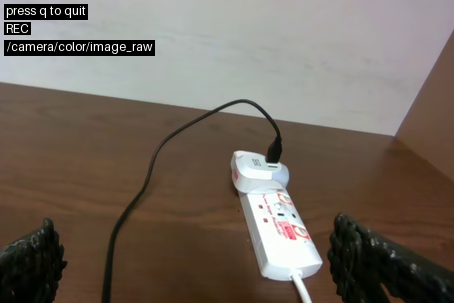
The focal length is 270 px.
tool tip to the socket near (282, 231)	23.6cm
